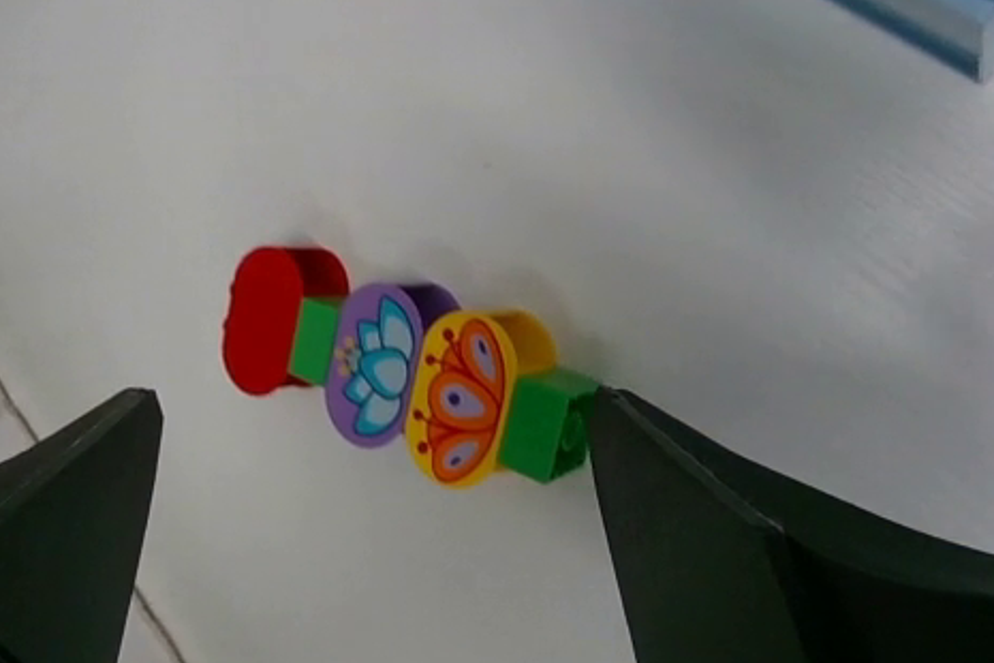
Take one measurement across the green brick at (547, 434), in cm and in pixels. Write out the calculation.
Real size ≈ 3.8 cm
Endpoints: (537, 479), (563, 369)
Size in pixels = √((563 - 537)² + (479 - 369)²) = 113 px
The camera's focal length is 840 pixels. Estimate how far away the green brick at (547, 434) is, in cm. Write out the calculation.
Depth = focal length · real size / size in pixels = 840 · 3.8 / 113 = 28.2 cm
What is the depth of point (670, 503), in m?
0.109
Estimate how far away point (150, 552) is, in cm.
43.4
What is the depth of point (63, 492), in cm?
10.4
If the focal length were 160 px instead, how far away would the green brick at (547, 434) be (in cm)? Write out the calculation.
Depth = focal length · real size / size in pixels = 160 · 3.8 / 113 = 5.4 cm
